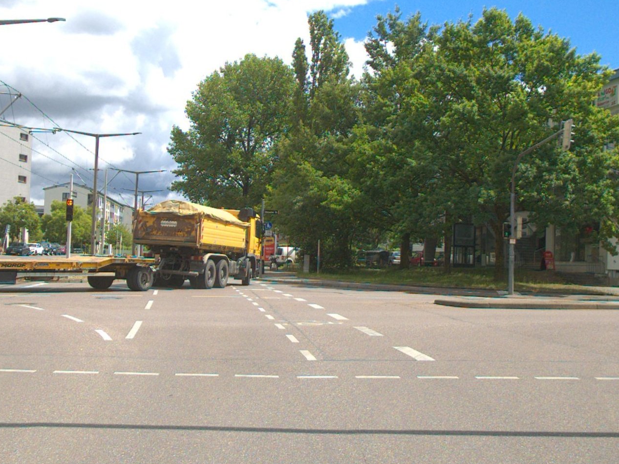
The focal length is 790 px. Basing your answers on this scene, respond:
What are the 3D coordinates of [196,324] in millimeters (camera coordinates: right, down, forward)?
(-2104, 1639, 14597)

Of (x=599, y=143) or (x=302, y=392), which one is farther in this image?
(x=599, y=143)

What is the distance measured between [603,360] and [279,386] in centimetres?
489

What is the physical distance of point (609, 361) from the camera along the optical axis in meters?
10.7

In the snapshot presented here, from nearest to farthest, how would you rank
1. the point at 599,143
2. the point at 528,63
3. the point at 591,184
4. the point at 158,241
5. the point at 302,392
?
the point at 302,392 → the point at 158,241 → the point at 591,184 → the point at 528,63 → the point at 599,143

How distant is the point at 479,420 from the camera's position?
22.8 ft

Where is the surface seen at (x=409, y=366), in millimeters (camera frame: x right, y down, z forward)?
(1235, 1590, 9872)

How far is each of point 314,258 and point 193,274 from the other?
20616 mm

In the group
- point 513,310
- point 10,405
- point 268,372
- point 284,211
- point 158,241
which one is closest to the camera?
point 10,405

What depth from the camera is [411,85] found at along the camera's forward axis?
38850 mm

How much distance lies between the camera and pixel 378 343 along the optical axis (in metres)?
12.4

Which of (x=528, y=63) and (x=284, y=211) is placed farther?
(x=284, y=211)

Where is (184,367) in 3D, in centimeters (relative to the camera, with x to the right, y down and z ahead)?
(-155, 160, 970)

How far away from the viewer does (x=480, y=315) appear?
1804 centimetres

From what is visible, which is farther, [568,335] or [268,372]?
[568,335]

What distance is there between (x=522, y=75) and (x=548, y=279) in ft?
31.8

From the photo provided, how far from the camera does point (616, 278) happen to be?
4171 centimetres

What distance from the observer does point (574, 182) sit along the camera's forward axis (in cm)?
3458

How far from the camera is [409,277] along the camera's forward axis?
1656 inches

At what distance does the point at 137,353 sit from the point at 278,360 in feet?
6.27

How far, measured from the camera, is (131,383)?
8335 millimetres

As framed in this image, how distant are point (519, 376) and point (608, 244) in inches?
1121

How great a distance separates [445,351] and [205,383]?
424cm
